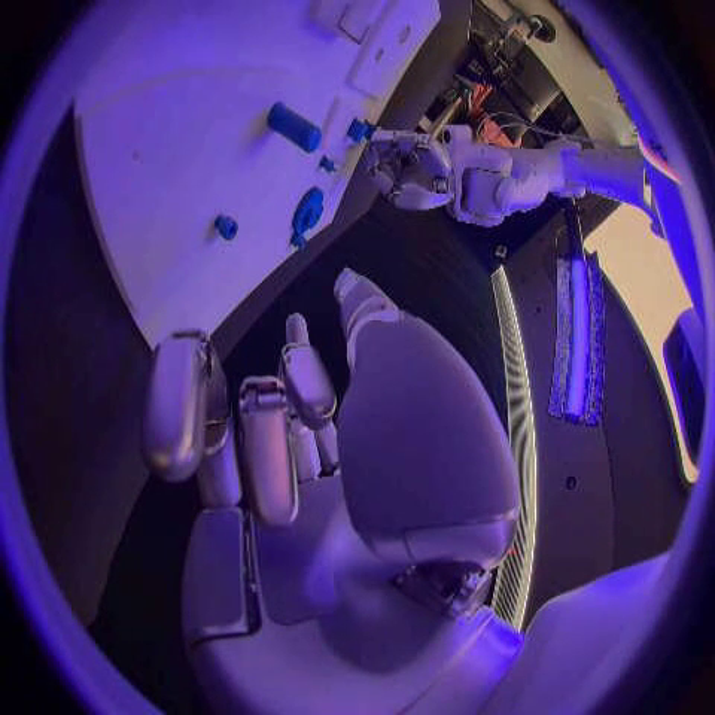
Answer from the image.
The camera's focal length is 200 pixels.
Report the point-to-point distance between the surface at 416,249 and the surface at 498,361. Measure in meters. Best guess: 1.04 m.
the surface at 461,270 further than 0.8 m from cam yes
Estimate the camera's range to the surface at 416,249. Measure in meters. Close to 1.46 m.
How far is the surface at 472,335 from me, looking through this camera (meters)? Depth: 1.40 m.
Please report the distance between the lens and the surface at 347,151. Measure in meters. 0.25 m, roughly.
distance from camera to the surface at 410,268 (meters)? It's roughly 1.32 m from the lens.
